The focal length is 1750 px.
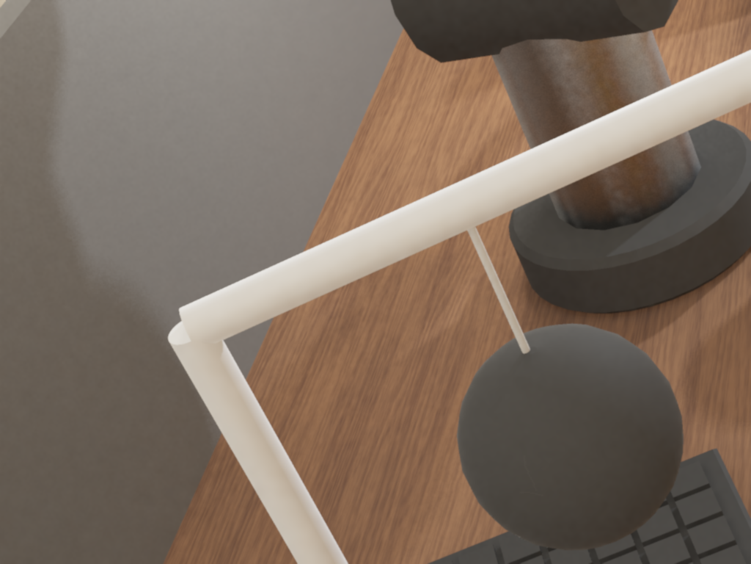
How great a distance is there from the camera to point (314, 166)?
1.105 m

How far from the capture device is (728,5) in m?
1.106

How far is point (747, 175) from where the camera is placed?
0.877 meters

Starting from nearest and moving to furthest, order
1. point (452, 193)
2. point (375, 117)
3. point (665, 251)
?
point (452, 193) → point (665, 251) → point (375, 117)

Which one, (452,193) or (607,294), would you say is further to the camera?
(607,294)

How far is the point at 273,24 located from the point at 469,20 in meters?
0.287

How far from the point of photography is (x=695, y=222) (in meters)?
0.858

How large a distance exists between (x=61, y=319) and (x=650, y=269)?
0.287 meters

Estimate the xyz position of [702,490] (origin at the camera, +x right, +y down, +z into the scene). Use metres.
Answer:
(0.136, 0.087, 0.727)

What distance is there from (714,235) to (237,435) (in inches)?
19.19

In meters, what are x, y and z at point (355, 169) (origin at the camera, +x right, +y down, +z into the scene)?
(-0.013, -0.073, 1.129)

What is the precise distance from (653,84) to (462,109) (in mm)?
295

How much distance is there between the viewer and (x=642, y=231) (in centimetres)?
87.0

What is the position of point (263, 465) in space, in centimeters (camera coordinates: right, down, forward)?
(-2.7, 4.5, 42.6)

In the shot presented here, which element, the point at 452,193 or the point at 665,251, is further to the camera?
the point at 665,251

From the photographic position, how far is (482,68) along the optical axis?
117.4 cm

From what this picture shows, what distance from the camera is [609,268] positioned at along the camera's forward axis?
2.831 feet

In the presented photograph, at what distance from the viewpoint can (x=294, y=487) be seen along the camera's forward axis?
0.432 meters

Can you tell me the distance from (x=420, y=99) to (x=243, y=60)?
171mm

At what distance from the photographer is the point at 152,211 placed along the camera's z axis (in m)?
0.917

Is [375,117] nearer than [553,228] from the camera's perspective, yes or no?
No

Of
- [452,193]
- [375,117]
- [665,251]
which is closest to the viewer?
[452,193]

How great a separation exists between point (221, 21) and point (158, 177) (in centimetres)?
13.9
